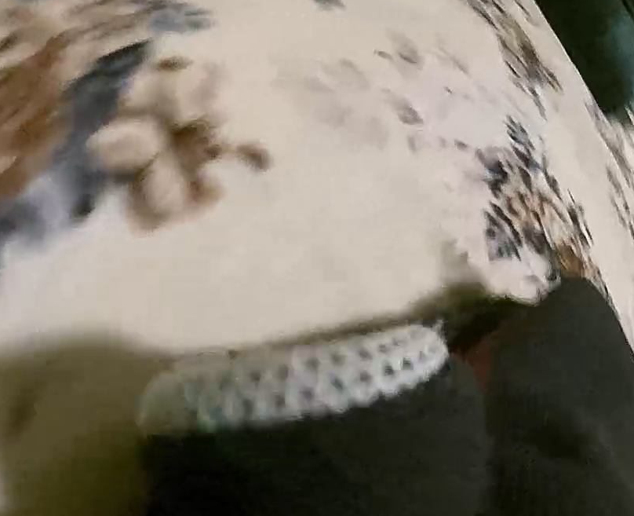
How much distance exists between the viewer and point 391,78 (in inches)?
11.14

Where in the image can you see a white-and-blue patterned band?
(307, 383)

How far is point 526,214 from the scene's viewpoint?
0.324m

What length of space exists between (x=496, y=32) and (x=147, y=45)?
18.03 inches

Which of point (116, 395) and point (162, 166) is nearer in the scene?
point (116, 395)

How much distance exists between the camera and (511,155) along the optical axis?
35.3 centimetres

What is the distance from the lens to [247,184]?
179 mm

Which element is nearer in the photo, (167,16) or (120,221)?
(120,221)

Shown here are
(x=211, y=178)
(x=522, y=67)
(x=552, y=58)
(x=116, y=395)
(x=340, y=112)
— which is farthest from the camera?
(x=552, y=58)

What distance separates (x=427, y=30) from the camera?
1.171 feet

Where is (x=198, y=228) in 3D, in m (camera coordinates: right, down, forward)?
(-0.039, -0.011, 0.158)

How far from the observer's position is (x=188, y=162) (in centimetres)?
16.6

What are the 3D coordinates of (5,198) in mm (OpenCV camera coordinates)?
(-92, -22, 121)

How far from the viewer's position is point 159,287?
0.141 m

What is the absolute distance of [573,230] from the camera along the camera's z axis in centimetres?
39.1

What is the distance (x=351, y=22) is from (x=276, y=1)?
2.34 inches

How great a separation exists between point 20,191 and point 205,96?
8.6cm

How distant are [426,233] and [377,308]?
0.063 m

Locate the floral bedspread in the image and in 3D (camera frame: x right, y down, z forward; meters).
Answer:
(88, 93), at (-0.080, -0.062, 0.152)

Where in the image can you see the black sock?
(323, 509)
